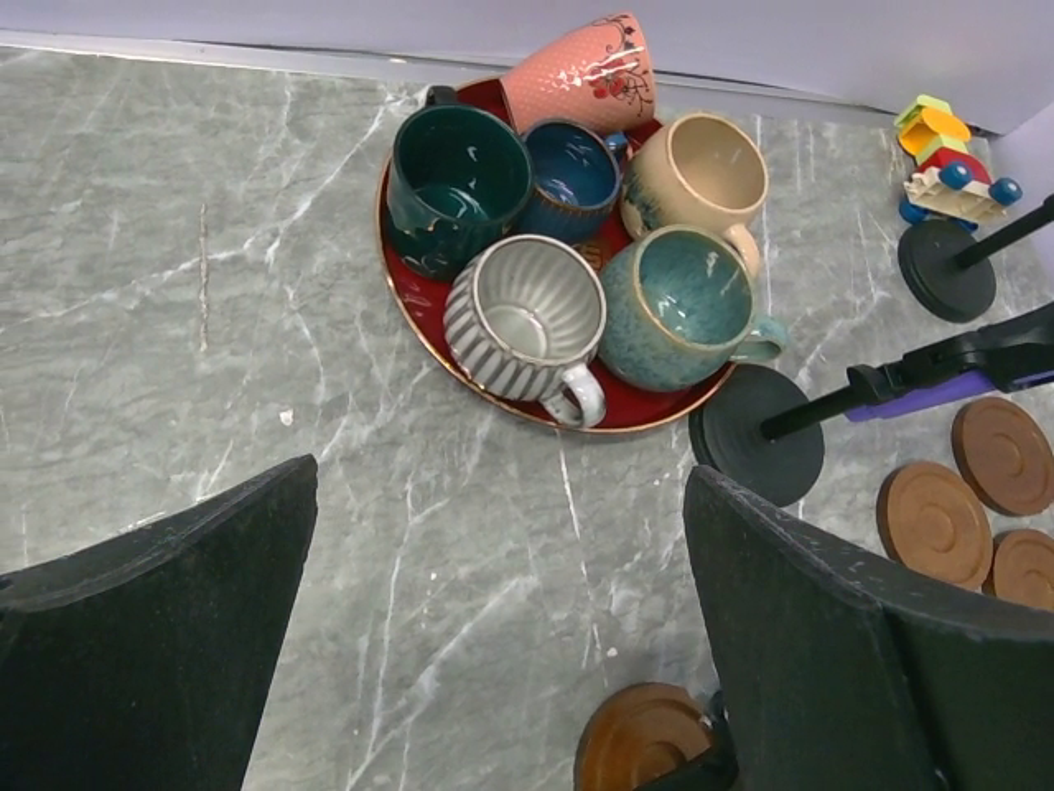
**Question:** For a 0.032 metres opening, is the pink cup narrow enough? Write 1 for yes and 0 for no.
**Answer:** 0

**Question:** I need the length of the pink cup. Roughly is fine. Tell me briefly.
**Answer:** The estimate for the length of the pink cup is 0.11 metres.

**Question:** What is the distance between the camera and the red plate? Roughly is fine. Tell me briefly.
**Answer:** The distance from the camera to the red plate is 0.44 metres.

